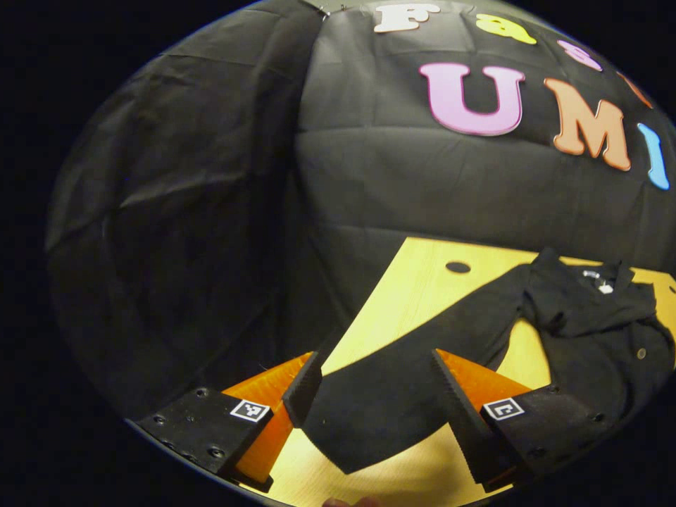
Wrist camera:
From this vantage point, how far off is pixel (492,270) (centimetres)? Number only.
37.4

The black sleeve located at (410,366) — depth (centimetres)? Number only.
19.4

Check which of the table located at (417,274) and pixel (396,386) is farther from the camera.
table located at (417,274)

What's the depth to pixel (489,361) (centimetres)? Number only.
17.5

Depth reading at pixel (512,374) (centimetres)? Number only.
15.0

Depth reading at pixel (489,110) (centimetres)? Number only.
37.9

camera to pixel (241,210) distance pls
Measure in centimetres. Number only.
49.7

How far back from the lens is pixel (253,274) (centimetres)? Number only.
55.1

